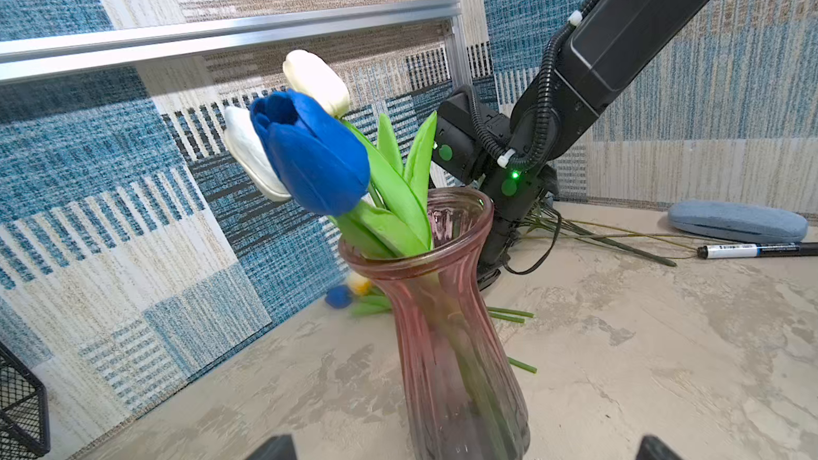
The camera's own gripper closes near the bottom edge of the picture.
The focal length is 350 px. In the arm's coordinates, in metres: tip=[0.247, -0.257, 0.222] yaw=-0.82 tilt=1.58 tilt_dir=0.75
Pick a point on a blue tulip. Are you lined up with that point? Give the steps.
Blue tulip: pixel (309, 150)
Where the gripper would land, going straight down: below the picture
Gap right in the picture ~ -0.035 m
Gap up in the picture ~ 0.057 m
Picture right, in the arm's axes = (cos(yaw), sin(yaw)) = (cos(-0.82), sin(-0.82)) = (0.682, -0.731)
Picture up, in the arm's axes = (-sin(yaw), cos(yaw)) = (0.731, 0.682)
Move = gap right * picture right + gap up * picture up = -0.035 * (0.682, -0.731) + 0.057 * (0.731, 0.682) = (0.018, 0.064) m
Target = tip + move = (0.247, -0.257) + (0.018, 0.064) = (0.265, -0.193) m
Distance to move = sqrt(0.018**2 + 0.064**2) = 0.066 m
Lined up (within 0.02 m)? 0.066 >= 0.02, so no
